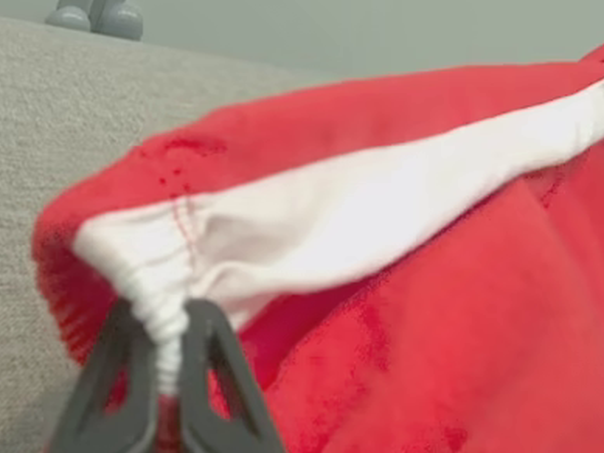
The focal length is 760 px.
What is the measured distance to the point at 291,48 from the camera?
2.437 ft

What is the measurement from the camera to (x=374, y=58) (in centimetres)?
80.9

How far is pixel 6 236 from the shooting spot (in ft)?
0.554

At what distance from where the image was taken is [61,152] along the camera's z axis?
207 millimetres
